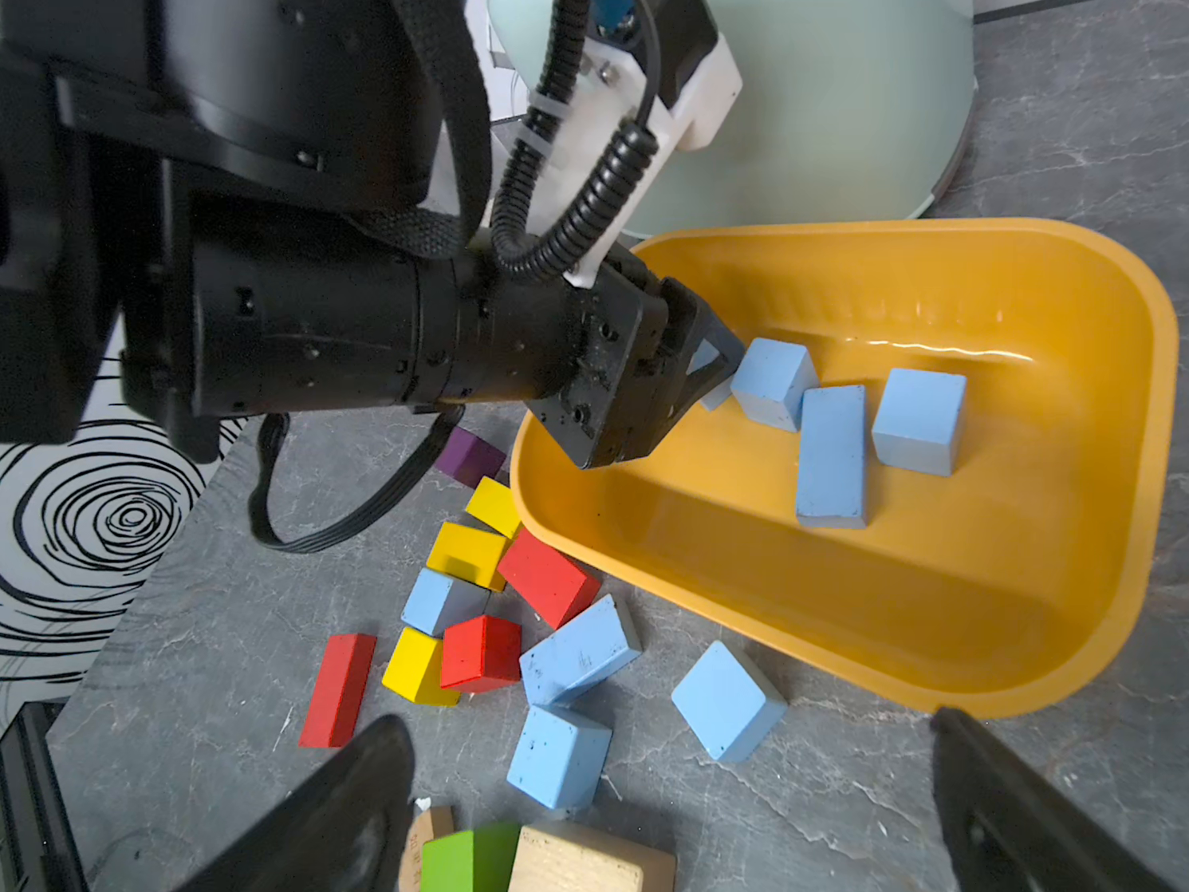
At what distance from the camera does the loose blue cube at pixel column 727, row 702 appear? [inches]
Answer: about 8.1 in
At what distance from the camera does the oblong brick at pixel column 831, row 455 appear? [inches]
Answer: about 9.5 in
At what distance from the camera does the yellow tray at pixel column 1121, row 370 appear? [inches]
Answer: about 7.1 in
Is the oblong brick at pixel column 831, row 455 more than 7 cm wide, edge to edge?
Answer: nope
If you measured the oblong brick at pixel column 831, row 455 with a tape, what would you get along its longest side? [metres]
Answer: about 0.062 m
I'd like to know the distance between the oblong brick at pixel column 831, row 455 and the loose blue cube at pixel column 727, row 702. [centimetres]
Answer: about 10.7 cm
